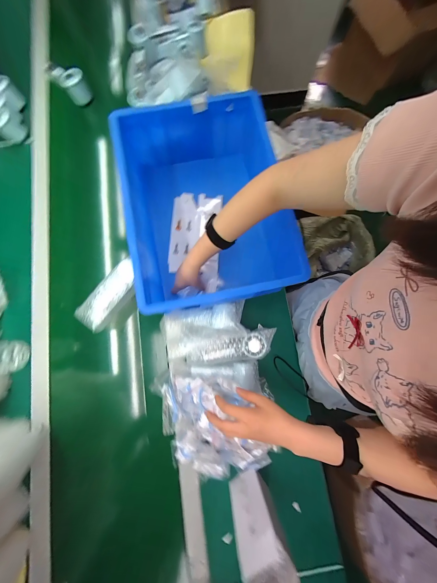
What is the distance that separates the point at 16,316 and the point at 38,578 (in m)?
0.619

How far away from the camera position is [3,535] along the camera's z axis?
1.310 feet

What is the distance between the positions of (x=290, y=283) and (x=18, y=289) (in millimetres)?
811

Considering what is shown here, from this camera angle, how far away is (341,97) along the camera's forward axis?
1.602 m

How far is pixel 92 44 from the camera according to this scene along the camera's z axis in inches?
37.79

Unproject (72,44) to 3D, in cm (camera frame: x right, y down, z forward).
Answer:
(-67.3, -113.6, 92.6)

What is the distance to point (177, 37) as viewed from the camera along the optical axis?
1.828 feet

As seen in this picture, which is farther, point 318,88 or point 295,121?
point 318,88

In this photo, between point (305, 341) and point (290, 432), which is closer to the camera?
point (290, 432)

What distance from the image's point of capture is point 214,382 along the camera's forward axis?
1.493 ft

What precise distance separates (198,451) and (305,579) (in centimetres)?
35.4

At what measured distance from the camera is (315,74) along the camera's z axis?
1.480m

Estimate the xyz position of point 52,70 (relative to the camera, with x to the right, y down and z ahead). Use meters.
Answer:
(-0.518, -0.690, 0.627)

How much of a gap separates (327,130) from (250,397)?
4.511ft

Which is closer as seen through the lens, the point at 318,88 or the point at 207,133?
the point at 207,133

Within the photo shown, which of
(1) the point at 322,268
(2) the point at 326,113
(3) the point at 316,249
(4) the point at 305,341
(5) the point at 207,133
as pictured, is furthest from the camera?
(2) the point at 326,113

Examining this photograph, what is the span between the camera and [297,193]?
273 mm

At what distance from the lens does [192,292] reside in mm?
508

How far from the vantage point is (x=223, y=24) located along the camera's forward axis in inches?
23.91

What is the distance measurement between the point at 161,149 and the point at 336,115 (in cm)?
107.6

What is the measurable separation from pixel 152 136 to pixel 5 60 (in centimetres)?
158.4

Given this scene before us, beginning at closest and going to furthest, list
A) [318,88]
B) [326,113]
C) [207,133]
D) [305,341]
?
[305,341] < [207,133] < [326,113] < [318,88]

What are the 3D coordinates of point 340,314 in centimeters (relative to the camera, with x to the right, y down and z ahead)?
(19.8, 3.7, 32.4)
